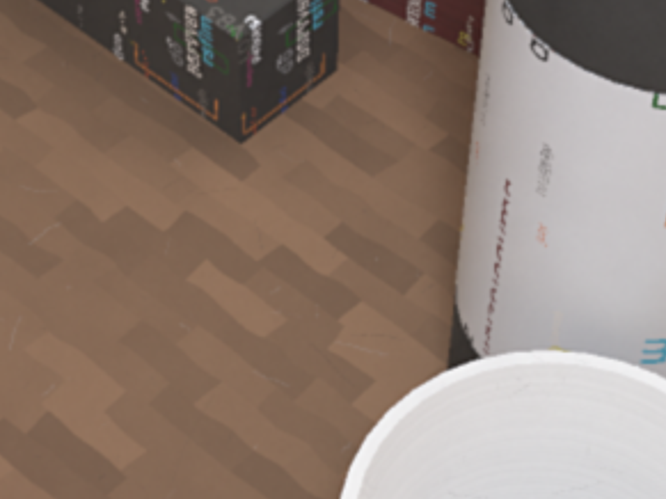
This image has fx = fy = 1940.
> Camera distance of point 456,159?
0.559 m
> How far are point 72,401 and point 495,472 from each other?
0.124 m
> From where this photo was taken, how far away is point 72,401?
0.503 m
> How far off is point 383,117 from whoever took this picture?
0.568 m
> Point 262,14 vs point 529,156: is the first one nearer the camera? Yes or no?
no
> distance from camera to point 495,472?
0.437 m
